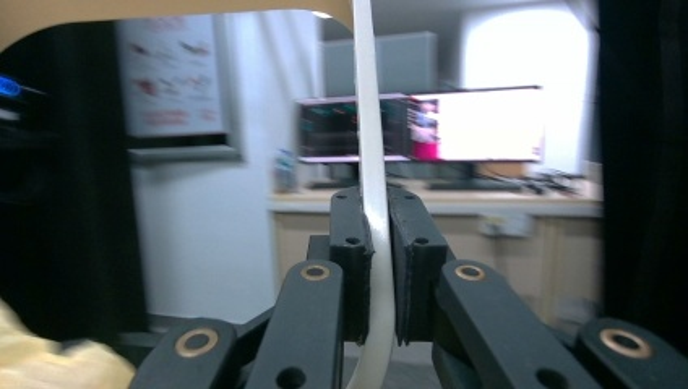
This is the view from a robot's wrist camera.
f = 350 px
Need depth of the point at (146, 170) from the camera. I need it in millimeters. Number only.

1712

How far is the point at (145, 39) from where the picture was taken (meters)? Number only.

1.554

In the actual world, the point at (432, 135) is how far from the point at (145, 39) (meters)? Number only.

1.383

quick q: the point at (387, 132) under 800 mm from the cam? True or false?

False.

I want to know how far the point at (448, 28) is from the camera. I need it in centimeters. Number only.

200.9

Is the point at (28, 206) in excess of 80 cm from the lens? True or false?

True.

